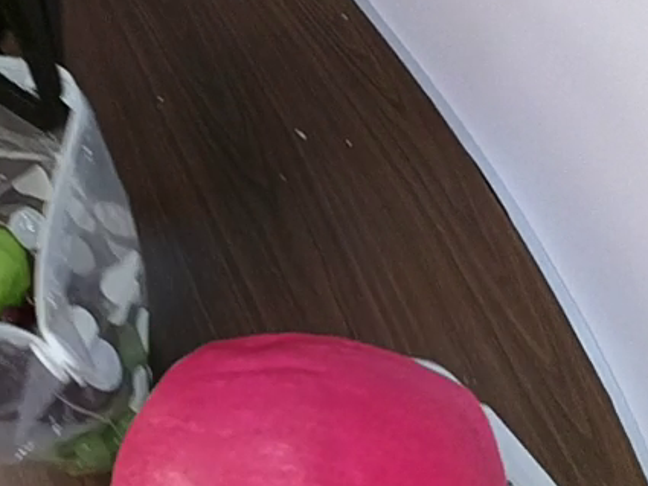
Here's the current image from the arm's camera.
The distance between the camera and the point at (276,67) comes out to 52.9 centimetres.
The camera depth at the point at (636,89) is 39.1 centimetres.
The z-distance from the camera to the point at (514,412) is 42.2 centimetres.
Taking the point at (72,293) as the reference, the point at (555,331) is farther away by 28.7 centimetres.
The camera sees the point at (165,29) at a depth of 51.6 centimetres.
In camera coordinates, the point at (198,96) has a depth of 48.3 centimetres.
